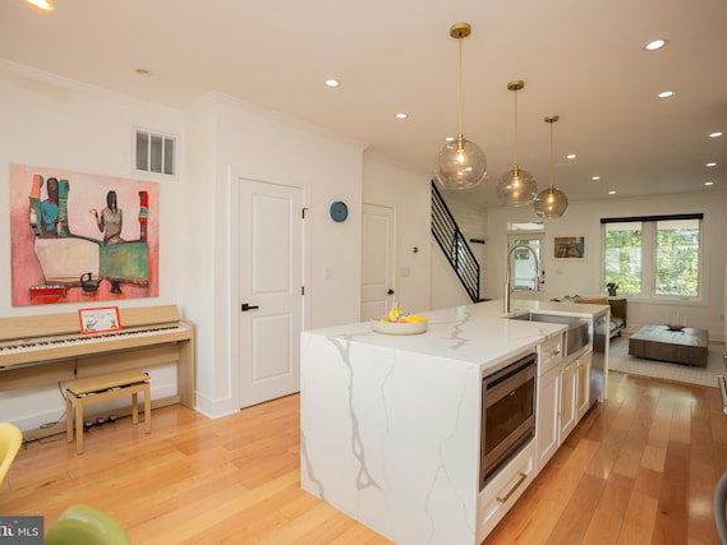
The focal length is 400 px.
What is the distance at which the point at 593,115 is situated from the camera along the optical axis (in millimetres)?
3820

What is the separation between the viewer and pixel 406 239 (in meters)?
5.85

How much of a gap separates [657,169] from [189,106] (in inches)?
245

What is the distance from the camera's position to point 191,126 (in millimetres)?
3791

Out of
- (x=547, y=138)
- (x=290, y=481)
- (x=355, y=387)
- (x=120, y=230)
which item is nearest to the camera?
(x=355, y=387)

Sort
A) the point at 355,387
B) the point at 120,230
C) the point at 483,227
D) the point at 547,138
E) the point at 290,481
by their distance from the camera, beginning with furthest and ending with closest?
the point at 483,227 > the point at 547,138 > the point at 120,230 > the point at 290,481 > the point at 355,387

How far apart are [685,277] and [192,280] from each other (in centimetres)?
882

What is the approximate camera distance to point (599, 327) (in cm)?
363

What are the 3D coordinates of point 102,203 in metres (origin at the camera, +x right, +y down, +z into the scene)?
(-2.19, -0.58, 3.40)

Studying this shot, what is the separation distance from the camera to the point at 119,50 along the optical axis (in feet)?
8.93

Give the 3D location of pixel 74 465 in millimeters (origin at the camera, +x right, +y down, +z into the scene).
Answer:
(-1890, 1262, 2651)

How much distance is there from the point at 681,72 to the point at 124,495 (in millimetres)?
4622

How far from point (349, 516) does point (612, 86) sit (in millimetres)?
3575

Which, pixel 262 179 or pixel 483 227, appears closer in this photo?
pixel 262 179

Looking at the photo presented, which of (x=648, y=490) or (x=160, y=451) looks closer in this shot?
(x=648, y=490)

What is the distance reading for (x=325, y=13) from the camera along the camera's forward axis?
230cm

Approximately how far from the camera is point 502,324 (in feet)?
8.87

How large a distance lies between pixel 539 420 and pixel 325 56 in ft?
8.88

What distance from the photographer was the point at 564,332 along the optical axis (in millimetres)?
2637

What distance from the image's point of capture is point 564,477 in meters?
2.54

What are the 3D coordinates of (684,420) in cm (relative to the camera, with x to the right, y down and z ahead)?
(278, 129, 351)

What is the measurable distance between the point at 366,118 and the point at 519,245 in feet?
6.22
